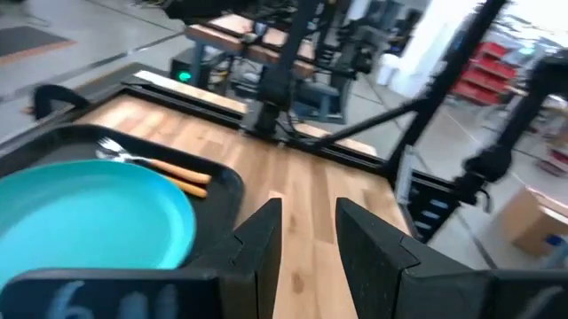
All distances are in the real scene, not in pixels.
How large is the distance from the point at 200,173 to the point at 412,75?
19.470ft

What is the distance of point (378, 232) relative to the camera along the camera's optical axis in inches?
3.00

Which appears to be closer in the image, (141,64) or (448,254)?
(448,254)

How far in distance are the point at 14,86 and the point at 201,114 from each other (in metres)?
2.192

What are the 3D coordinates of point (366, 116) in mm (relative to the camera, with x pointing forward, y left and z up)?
(4115, -1145, 652)

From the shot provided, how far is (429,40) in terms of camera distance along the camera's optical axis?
5.209m

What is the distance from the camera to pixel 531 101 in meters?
0.697

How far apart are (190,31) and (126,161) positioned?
4.421ft

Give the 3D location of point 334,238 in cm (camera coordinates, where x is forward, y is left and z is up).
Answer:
(52.8, -8.8, -14.1)

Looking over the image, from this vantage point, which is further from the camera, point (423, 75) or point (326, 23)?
point (423, 75)

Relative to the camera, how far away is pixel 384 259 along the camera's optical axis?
6.6cm

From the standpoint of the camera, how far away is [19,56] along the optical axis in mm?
2376

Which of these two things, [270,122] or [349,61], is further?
[349,61]

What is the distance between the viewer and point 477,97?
5.689m

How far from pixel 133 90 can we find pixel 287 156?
0.419 m

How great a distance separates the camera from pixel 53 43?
2.758m

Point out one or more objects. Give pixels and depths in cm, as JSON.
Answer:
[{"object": "table", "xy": [309, 235], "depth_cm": 51.4}]

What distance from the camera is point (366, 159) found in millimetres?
825
